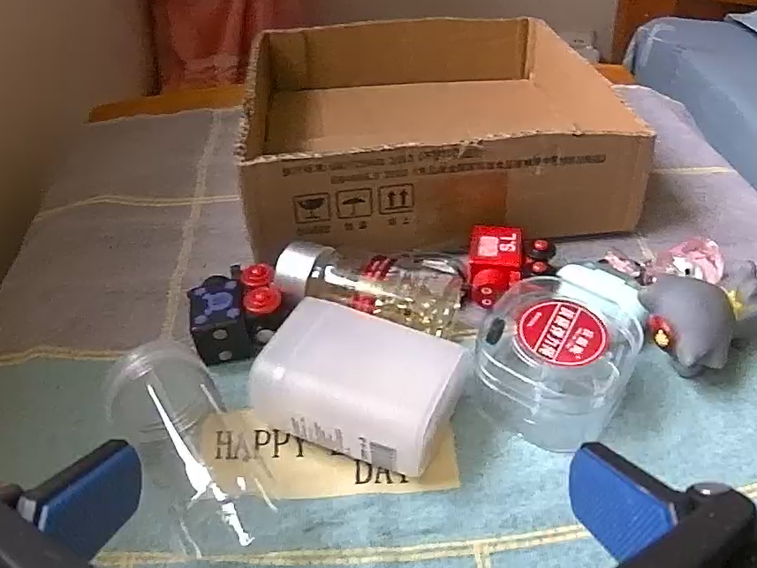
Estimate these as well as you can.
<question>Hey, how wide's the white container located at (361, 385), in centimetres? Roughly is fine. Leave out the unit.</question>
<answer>9</answer>
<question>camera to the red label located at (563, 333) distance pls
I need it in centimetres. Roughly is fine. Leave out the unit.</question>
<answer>30</answer>
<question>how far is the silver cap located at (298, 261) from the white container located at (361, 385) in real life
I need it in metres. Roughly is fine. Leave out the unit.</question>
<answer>0.09</answer>
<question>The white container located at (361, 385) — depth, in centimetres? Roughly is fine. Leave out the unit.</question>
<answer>28</answer>
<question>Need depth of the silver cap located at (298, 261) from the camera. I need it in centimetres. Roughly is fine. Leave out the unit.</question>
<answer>34</answer>
